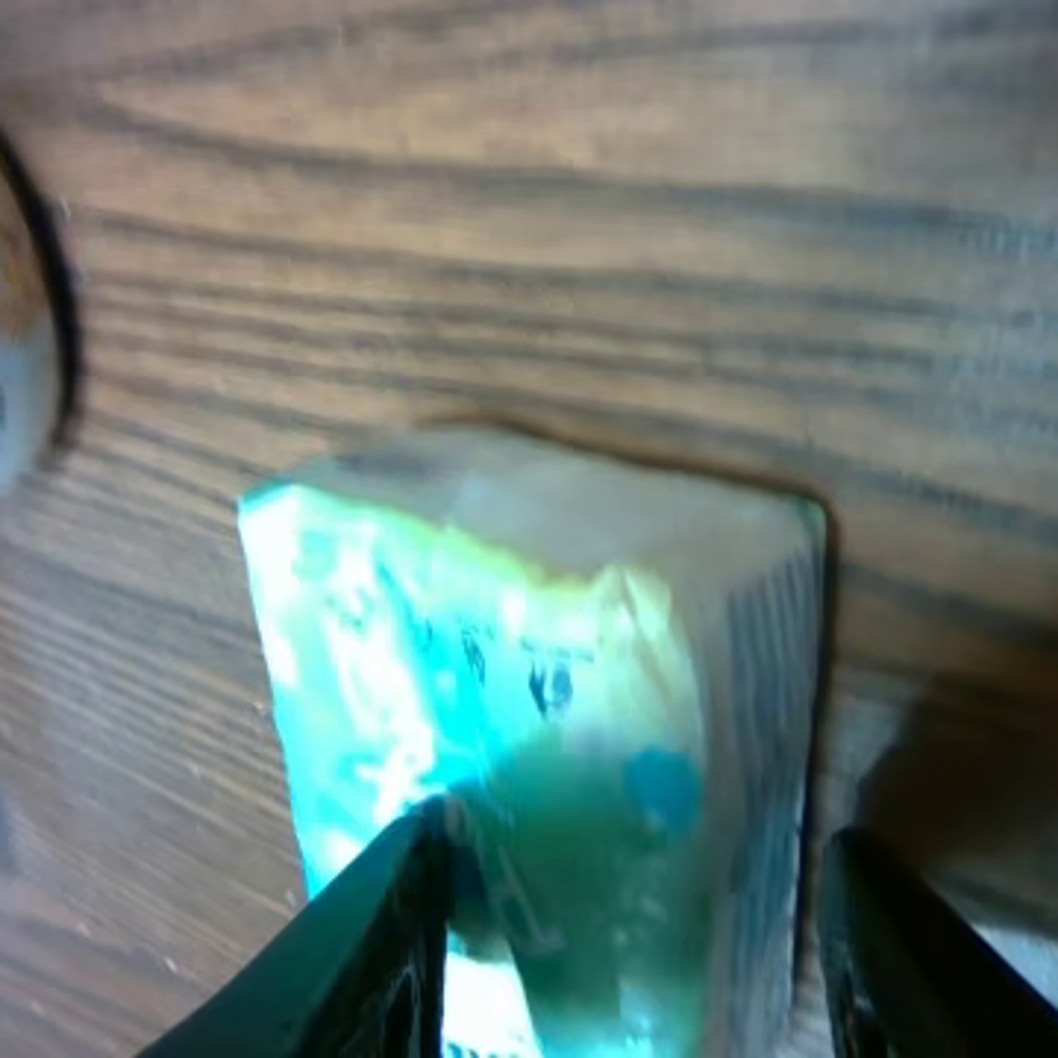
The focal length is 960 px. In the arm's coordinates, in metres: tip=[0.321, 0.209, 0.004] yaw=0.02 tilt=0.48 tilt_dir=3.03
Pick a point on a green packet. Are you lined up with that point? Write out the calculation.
Green packet: pixel (539, 606)
Where the gripper would land: (656, 874)
Offset right in the picture ≈ -0.006 m
Offset up in the picture ≈ 0.032 m
Picture right, in the arm's axes = (cos(yaw), sin(yaw)) = (cos(0.02), sin(0.02)) = (1.000, 0.020)
Picture up, in the arm's axes = (-sin(yaw), cos(yaw)) = (-0.020, 1.000)
Move = offset right * picture right + offset up * picture up = -0.006 * (1.000, 0.020) + 0.032 * (-0.020, 1.000) = (-0.007, 0.032) m
Target = tip + move = (0.321, 0.209) + (-0.007, 0.032) = (0.314, 0.241) m
Distance to move = sqrt((-0.007)^2 + 0.032^2) = 0.033 m
Lined up (within 0.02 m)? 0.033 >= 0.02, so no
